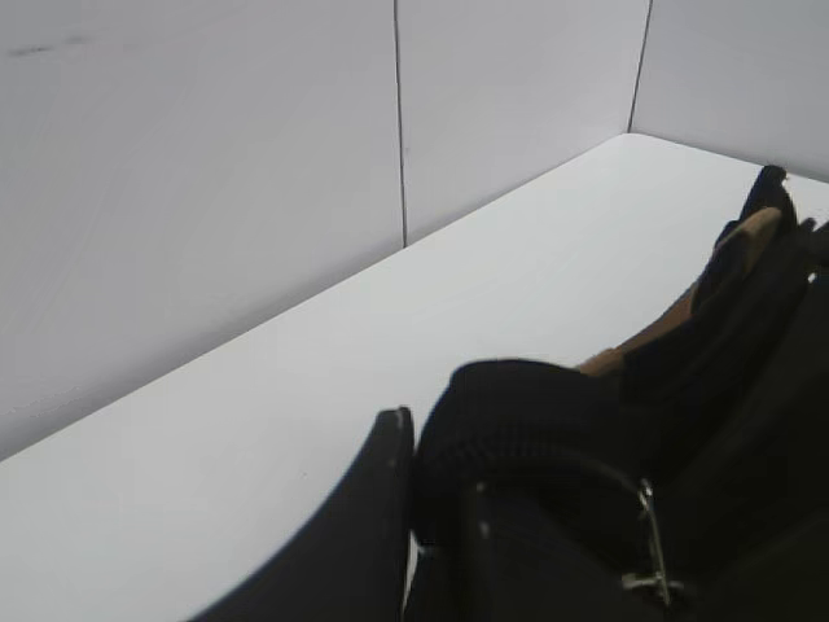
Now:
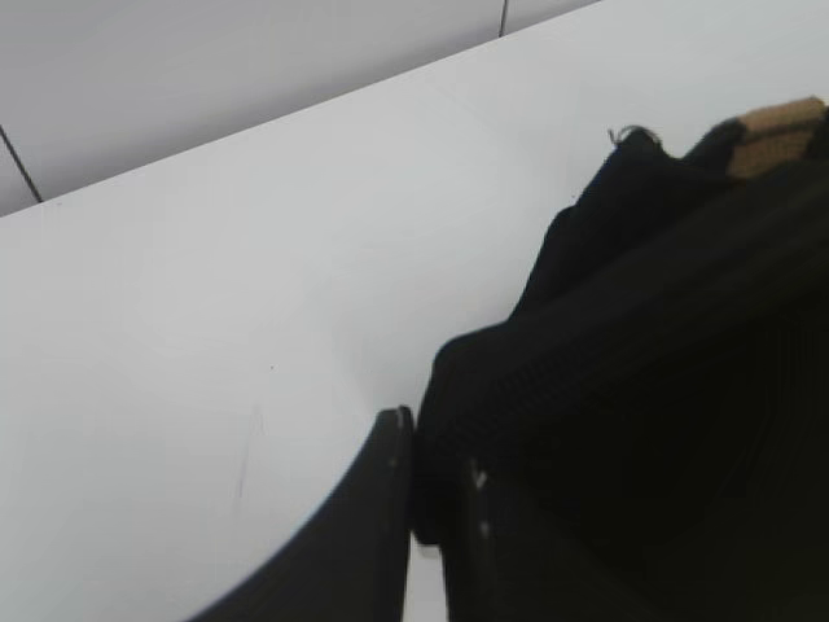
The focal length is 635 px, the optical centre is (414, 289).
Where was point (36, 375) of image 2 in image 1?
out of view
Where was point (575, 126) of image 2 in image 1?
[486, 325]
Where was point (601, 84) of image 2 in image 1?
[502, 284]
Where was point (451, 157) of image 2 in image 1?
[375, 374]
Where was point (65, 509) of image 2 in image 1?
out of view
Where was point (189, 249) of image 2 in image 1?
[115, 520]
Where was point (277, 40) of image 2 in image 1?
[197, 293]
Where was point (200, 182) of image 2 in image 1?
[125, 443]
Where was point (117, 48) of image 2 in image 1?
[37, 329]
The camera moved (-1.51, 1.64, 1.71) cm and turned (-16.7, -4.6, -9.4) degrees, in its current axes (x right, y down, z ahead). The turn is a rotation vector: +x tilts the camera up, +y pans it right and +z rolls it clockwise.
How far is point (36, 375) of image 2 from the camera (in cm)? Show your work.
In image 1: out of view, so can't triangulate
Depth ~ 31.3 cm
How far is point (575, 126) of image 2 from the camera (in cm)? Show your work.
In image 1: (486, 325)
Lens distortion: small
With the camera's turn undone = (486, 325) rotated by (16.7, 4.6, 9.4) degrees = (549, 153)
Disparity in y = 153 - 126 = 27 px
Pixels from centre = 153 - 289 = -136 px
Depth = (focal length * move down - pixels from centre * move ahead) / disparity = (635 * 1.64 - (-136) * 1.71) / 27 = (1041.4 - (-232.56)) / 27 = 1273.96 / 27 = 47.2 cm
